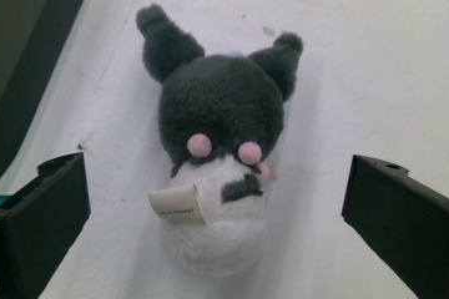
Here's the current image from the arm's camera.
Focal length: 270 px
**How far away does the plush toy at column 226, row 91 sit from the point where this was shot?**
Around 11.6 centimeters

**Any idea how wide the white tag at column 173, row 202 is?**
Around 1.7 centimeters

